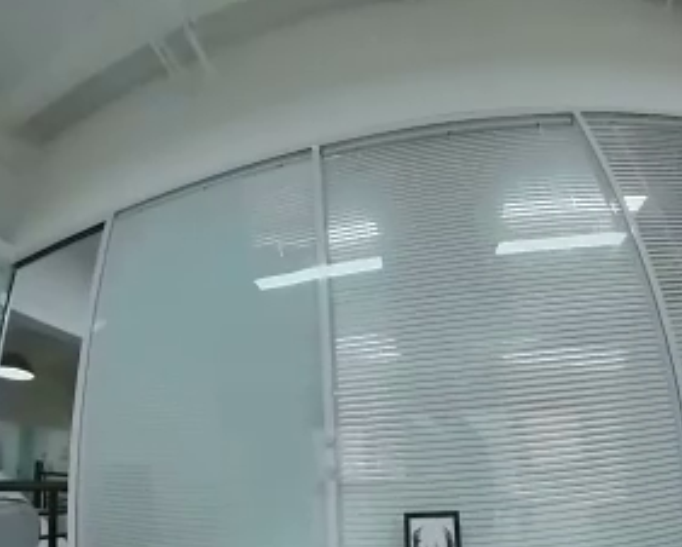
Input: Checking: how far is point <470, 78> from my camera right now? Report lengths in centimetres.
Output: It's about 169.8 cm away.
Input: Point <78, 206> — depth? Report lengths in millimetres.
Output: Its depth is about 2009 mm.
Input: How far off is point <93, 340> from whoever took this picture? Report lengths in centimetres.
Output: Close to 146.7 cm.
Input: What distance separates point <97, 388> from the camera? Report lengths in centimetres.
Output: Estimated at 133.1 cm.
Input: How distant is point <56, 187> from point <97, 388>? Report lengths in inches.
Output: Roughly 67.6 in.
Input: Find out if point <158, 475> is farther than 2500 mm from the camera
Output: nope
